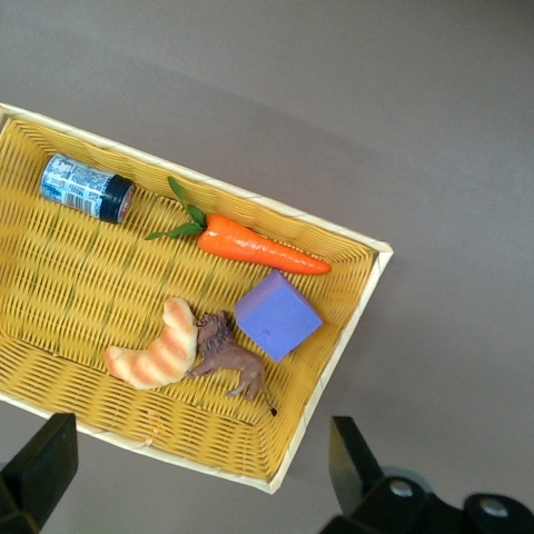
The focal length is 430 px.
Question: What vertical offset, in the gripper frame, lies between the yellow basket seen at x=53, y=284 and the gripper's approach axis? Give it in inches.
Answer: 0.2in up

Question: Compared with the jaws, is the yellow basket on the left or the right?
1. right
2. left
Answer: 2

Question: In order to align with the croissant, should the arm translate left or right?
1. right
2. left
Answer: 2

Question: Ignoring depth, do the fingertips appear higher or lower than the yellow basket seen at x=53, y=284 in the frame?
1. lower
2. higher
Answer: 1

